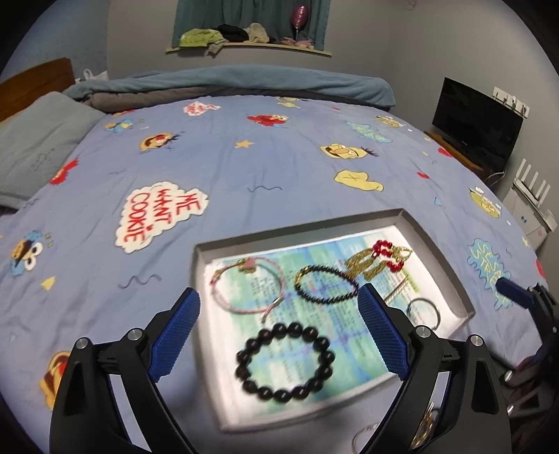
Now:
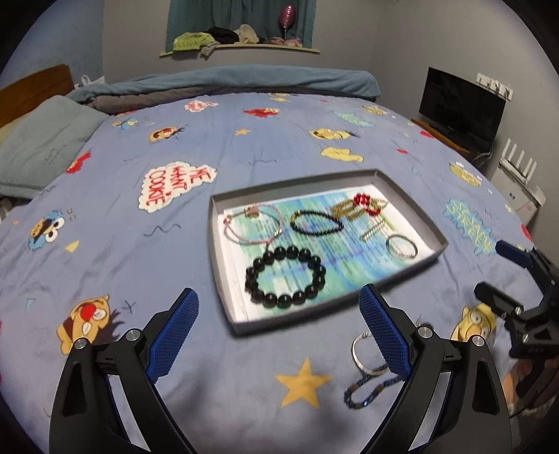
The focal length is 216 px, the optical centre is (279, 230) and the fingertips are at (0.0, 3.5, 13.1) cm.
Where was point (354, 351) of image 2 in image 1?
[355, 443]
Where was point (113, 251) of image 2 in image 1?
[87, 299]
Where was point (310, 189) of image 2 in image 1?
[321, 235]
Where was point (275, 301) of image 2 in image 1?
[271, 396]
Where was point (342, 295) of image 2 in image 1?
[350, 389]
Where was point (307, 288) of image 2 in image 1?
[310, 383]
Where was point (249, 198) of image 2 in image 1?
[245, 246]
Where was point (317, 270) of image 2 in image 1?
[324, 356]
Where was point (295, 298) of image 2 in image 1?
[295, 393]
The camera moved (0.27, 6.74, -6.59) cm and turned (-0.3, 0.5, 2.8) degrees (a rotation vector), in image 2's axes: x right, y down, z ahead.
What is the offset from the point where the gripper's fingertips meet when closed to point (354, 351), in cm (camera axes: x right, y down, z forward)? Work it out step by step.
In image 1: (355, 443)
Lens distortion: too large to triangulate
Depth ~ 17.7 cm
Right of the camera ~ 7.3 cm
Down from the camera ~ 11.8 cm
From the fingertips = (right, down, depth) - fingertips = (7.3, 11.8, 17.7) - (0.0, 3.5, 13.1) = (7.3, 8.3, 4.6) cm
Between the fingers? no
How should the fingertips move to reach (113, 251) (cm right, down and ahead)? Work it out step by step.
In image 1: (87, 299)
Lens distortion: too large to triangulate
Depth ~ 24.1 cm
Right of the camera ~ -23.9 cm
Down from the camera ~ 3.0 cm
From the fingertips = (right, down, depth) - fingertips = (-23.9, 3.0, 24.1) - (0.0, 3.5, 13.1) = (-23.9, -0.5, 11.0) cm
Between the fingers? no
